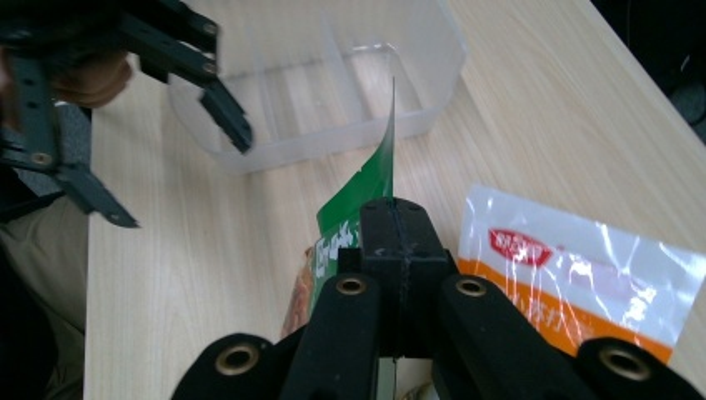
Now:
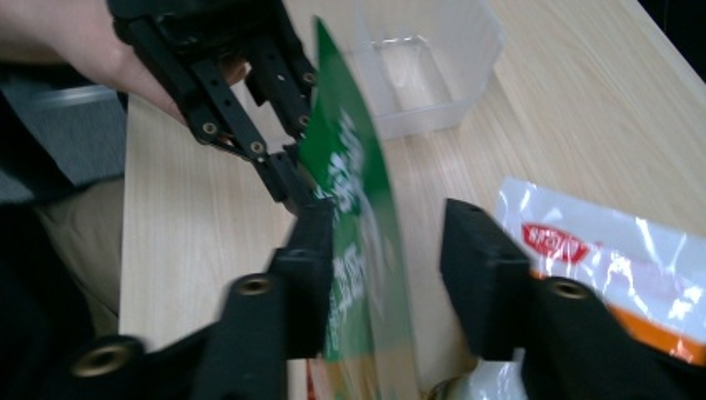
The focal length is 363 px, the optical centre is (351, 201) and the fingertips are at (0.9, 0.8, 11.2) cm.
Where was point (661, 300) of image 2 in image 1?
[619, 300]
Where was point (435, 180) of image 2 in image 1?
[406, 188]
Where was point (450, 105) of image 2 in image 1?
[419, 113]
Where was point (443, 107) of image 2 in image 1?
[412, 115]
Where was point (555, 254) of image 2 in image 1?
[519, 257]
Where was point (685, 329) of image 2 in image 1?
[640, 327]
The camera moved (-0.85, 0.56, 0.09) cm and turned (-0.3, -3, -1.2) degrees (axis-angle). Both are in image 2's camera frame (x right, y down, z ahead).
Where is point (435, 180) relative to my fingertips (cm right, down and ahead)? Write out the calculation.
Same point in image 1: (406, 188)
Lens distortion: small
Corrected for the turn = (406, 188) rotated by (0.3, 3, 1.2) degrees = (426, 187)
Shift in x = 426 - 435 = -9 px, too small to triangulate
Depth by eye: about 33.6 cm
Right of the camera = (x - centre x) * depth / focal length = (435 - 351) * 33.6 / 363 = 7.8 cm
Down from the camera = (y - centre y) * depth / focal length = (180 - 201) * 33.6 / 363 = -1.9 cm
Offset = (right, down, depth) - fingertips = (7.8, -1.9, 33.6) - (0.9, 0.8, 11.2) = (6.9, -2.7, 22.4) cm
Is that point where the fingertips would close? no
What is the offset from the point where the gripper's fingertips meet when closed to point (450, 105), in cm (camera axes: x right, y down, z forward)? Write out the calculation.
Same point in image 1: (419, 113)
Lens distortion: small
Corrected for the turn = (419, 113) rotated by (0.3, 3, 1.2) degrees = (441, 112)
Shift in x = 441 - 450 = -9 px, too small to triangulate
Depth by eye: about 31.3 cm
Right of the camera = (x - centre x) * depth / focal length = (450 - 351) * 31.3 / 363 = 8.5 cm
Down from the camera = (y - centre y) * depth / focal length = (105 - 201) * 31.3 / 363 = -8.3 cm
Offset = (right, down, depth) - fingertips = (8.5, -8.3, 31.3) - (0.9, 0.8, 11.2) = (7.6, -9.1, 20.1) cm
Is that point where the fingertips would close? no
